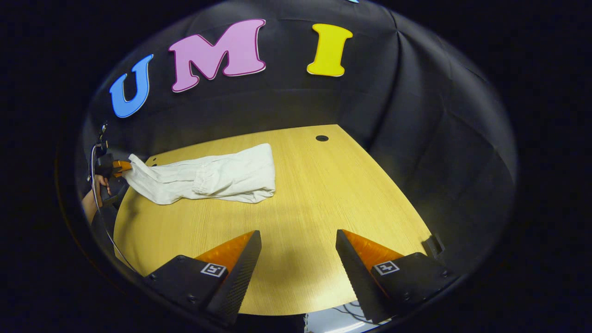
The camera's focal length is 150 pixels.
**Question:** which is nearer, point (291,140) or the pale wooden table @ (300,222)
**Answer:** The pale wooden table @ (300,222) is closer.

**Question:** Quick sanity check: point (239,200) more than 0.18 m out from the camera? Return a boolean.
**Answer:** true

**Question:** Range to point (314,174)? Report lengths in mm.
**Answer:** I'd estimate 460 mm.

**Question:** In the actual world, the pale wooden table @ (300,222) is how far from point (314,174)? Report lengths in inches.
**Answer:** Best guess: 7.3 in.

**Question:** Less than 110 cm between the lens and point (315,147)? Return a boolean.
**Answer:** true

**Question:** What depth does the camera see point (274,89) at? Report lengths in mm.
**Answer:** Close to 498 mm.

